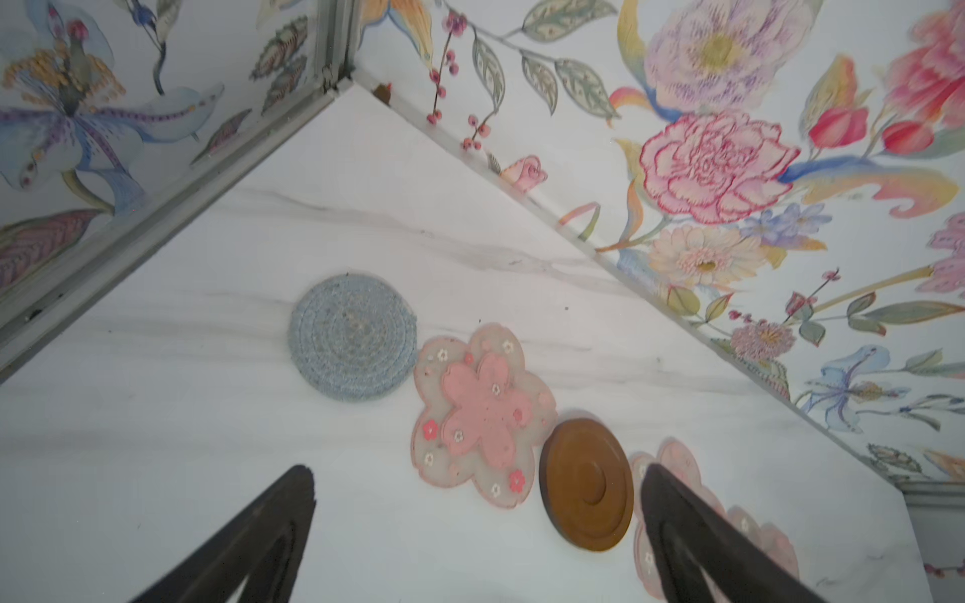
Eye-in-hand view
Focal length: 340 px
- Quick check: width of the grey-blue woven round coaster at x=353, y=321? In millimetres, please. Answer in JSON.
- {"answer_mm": 108}
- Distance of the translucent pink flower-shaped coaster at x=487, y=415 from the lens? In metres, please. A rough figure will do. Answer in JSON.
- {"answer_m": 0.32}
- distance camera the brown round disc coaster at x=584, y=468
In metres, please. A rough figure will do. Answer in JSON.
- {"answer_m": 0.34}
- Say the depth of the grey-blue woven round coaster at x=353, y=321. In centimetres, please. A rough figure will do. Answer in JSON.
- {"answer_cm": 30}
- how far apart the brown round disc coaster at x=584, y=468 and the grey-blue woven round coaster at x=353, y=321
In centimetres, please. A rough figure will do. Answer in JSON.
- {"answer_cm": 26}
